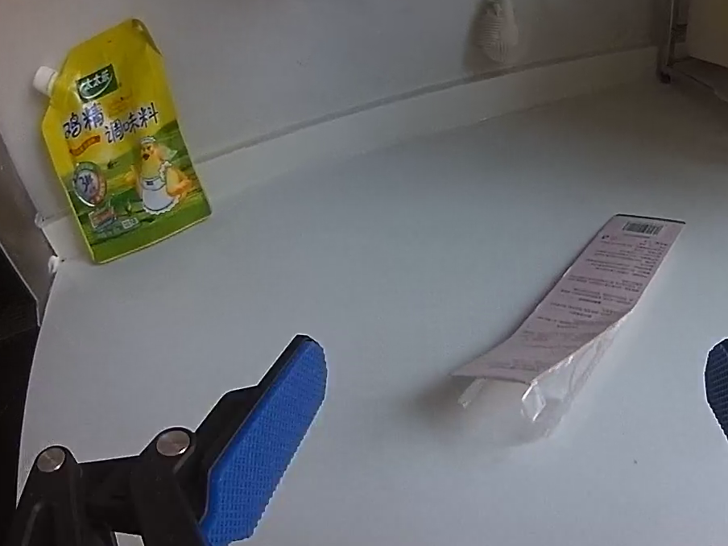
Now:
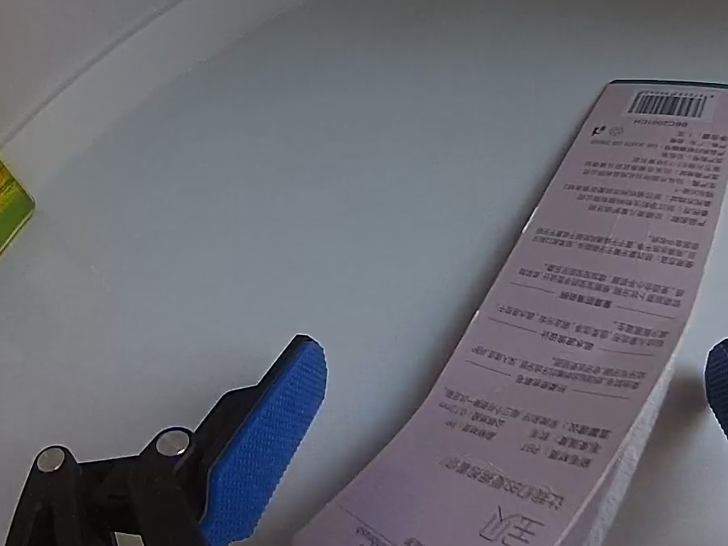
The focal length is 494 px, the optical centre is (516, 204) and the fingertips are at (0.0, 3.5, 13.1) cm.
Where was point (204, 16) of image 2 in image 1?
[364, 126]
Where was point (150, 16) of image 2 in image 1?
[329, 115]
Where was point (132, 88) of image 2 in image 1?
[304, 159]
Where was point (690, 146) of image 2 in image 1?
[648, 246]
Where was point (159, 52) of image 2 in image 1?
[329, 140]
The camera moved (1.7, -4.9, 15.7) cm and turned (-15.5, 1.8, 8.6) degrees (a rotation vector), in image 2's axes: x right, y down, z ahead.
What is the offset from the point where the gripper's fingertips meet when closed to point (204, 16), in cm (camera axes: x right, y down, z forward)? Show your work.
In image 1: (364, 126)
Lens distortion: too large to triangulate
Depth by eye ≈ 22.4 cm
Right of the camera ≈ -17.7 cm
Down from the camera ≈ -10.7 cm
From the fingertips = (right, down, depth) - fingertips = (-17.7, -10.7, 22.4) - (0.0, 3.5, 13.1) = (-17.7, -14.2, 9.3) cm
Between the fingers? no
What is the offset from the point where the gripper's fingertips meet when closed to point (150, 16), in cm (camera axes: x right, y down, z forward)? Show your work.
In image 1: (329, 115)
Lens distortion: too large to triangulate
Depth by eye ≈ 20.5 cm
Right of the camera ≈ -20.4 cm
Down from the camera ≈ -10.5 cm
From the fingertips = (right, down, depth) - fingertips = (-20.4, -10.5, 20.5) - (0.0, 3.5, 13.1) = (-20.4, -14.0, 7.4) cm
Between the fingers? no
